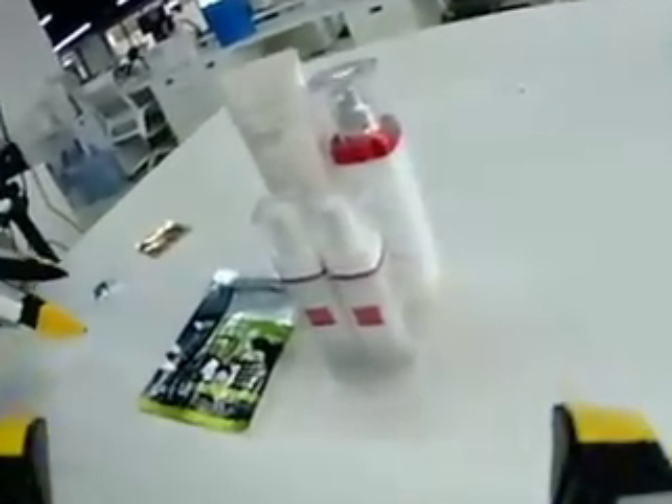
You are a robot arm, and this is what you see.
depth order the spot at (x=409, y=268) vs the red collar at pixel (x=363, y=147) - farther ... The spot at (x=409, y=268)
the spot at (x=369, y=394) distance from viewpoint ... 25.7 cm
distance camera to the spot at (x=453, y=126) ... 50.4 cm
depth at the spot at (x=109, y=214) ... 72.3 cm
the spot at (x=599, y=42) behind the spot at (x=164, y=379) (depth) ... 24.7 cm
depth of the spot at (x=296, y=404) ... 27.0 cm
